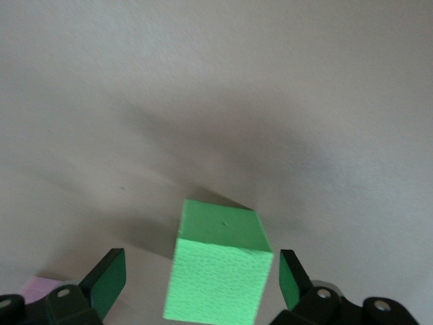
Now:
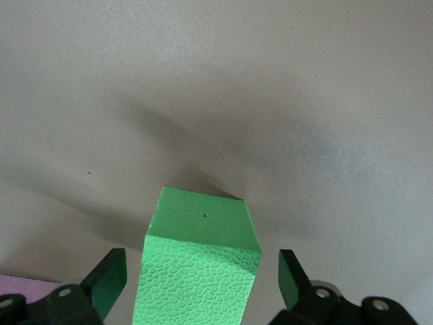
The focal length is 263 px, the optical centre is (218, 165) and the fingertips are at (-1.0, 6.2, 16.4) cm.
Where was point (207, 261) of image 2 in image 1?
[227, 260]
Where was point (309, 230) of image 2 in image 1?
[313, 237]
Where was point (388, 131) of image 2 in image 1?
[378, 149]
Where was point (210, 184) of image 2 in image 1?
[225, 197]
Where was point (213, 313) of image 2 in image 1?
[232, 306]
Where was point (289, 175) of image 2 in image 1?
[294, 188]
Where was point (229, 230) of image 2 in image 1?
[244, 235]
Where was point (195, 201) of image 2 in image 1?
[214, 211]
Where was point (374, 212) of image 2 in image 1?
[370, 220]
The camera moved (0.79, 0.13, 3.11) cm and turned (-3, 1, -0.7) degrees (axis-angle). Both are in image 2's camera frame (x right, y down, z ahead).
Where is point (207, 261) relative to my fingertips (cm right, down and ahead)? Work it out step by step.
Same point in image 1: (227, 260)
Lens distortion: small
Corrected for the turn = (227, 260) rotated by (3, -1, 0.7) degrees = (221, 245)
Shift in y = 245 - 261 = -16 px
Pixels from centre = 245 - 165 = 80 px
Depth = (focal length · move down - pixels from centre · move ahead) / shift = (263 · 0.13 - 80 · 3.11) / (-16) = (34.19 - 248.8) / (-16) = -214.61 / (-16) = 13.4 cm
Right of the camera = (x - centre x) · depth / focal length = (207 - 218) · 13.4 / 263 = -0.6 cm
Down from the camera = (y - centre y) · depth / focal length = (261 - 165) · 13.4 / 263 = 4.9 cm
From the fingertips = (right, down, depth) - fingertips = (-0.6, 4.9, 13.4) - (-1.0, 6.2, 16.4) = (0.4, -1.3, -3.0) cm
If I closed now, would that point be between the fingertips? maybe
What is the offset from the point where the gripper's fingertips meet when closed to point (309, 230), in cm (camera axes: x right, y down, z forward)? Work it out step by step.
Same point in image 1: (313, 237)
Lens distortion: small
Corrected for the turn = (313, 237) rotated by (3, -1, 0.7) degrees = (306, 223)
Shift in y = 223 - 230 = -7 px, too small to triangulate
Estimated depth ≈ 20.6 cm
Right of the camera = (x - centre x) · depth / focal length = (309 - 218) · 20.6 / 263 = 7.1 cm
Down from the camera = (y - centre y) · depth / focal length = (230 - 165) · 20.6 / 263 = 5.1 cm
From the fingertips = (right, down, depth) - fingertips = (7.1, 5.1, 20.6) - (-1.0, 6.2, 16.4) = (8.1, -1.1, 4.2) cm
If I closed now, would that point be between the fingertips? no
